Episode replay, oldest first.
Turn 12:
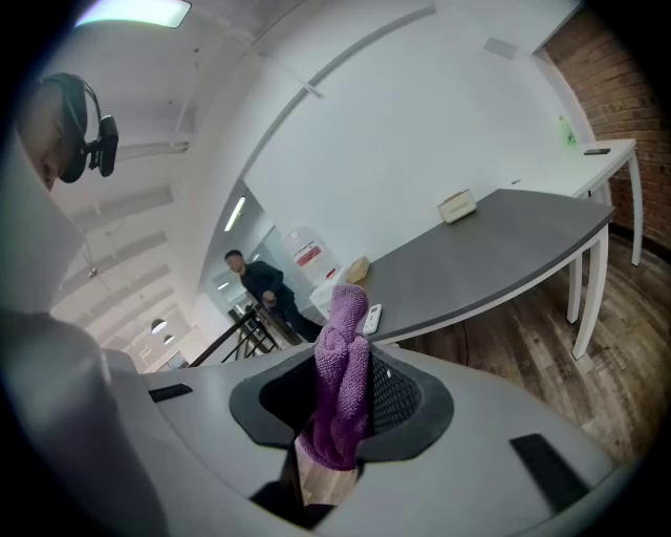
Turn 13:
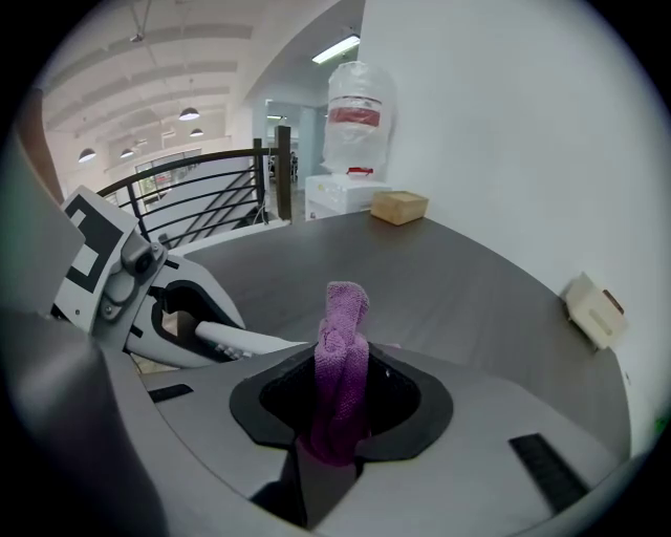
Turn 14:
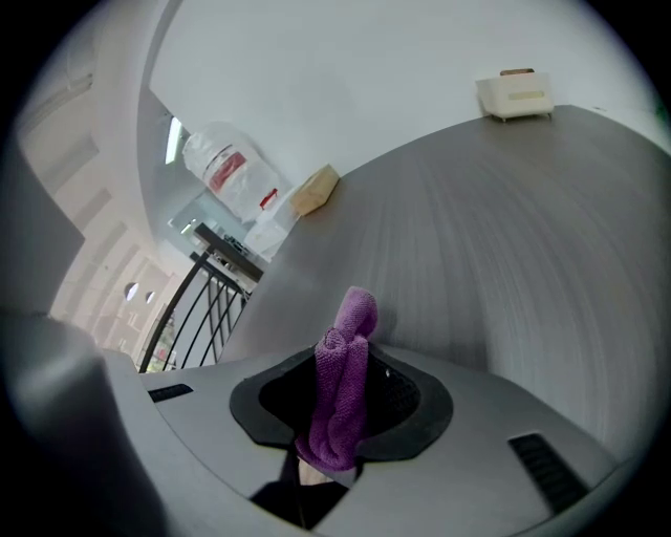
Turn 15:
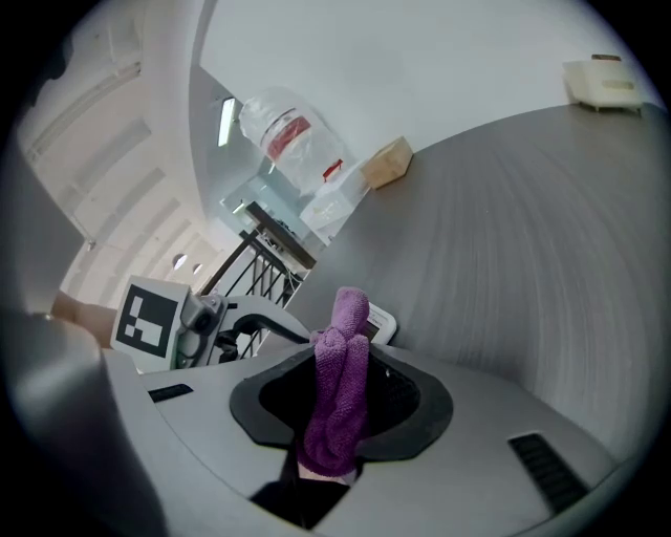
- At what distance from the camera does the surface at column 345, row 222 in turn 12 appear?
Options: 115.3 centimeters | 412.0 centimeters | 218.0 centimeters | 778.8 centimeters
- 115.3 centimeters
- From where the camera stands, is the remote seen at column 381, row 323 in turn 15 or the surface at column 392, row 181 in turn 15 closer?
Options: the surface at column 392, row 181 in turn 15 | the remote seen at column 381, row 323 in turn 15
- the remote seen at column 381, row 323 in turn 15
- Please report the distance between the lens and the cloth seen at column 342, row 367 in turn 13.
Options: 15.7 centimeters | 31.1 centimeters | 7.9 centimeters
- 7.9 centimeters
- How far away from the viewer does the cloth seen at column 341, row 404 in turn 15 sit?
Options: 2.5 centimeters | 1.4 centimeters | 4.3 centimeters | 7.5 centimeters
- 7.5 centimeters
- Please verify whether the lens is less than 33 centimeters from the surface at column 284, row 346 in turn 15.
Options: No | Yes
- Yes
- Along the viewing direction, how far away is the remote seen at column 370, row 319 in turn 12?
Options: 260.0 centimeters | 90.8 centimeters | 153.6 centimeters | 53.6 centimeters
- 53.6 centimeters
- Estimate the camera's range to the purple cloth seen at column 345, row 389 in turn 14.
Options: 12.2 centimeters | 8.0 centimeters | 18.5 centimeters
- 8.0 centimeters
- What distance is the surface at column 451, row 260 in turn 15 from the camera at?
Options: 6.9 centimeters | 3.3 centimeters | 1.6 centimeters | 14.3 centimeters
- 14.3 centimeters
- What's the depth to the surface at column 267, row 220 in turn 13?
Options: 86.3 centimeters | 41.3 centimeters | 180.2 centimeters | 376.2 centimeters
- 180.2 centimeters
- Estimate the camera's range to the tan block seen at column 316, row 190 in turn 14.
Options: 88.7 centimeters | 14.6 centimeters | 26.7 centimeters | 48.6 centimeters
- 48.6 centimeters
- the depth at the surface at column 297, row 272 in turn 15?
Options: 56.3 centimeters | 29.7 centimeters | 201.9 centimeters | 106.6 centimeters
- 201.9 centimeters
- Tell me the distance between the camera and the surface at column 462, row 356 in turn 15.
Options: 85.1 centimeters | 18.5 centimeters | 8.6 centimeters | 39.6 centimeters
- 8.6 centimeters
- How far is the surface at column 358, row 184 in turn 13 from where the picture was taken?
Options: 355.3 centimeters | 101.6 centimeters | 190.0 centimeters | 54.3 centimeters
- 54.3 centimeters
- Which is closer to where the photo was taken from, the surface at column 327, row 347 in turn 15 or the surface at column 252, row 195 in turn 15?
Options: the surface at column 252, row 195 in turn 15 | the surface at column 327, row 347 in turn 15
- the surface at column 327, row 347 in turn 15
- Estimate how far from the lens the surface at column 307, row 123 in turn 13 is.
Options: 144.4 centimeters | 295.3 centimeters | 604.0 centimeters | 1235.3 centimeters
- 295.3 centimeters
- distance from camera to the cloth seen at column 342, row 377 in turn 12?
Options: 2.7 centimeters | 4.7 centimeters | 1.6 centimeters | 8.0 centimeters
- 8.0 centimeters
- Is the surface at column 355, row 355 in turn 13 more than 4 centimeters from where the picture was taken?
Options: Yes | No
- Yes
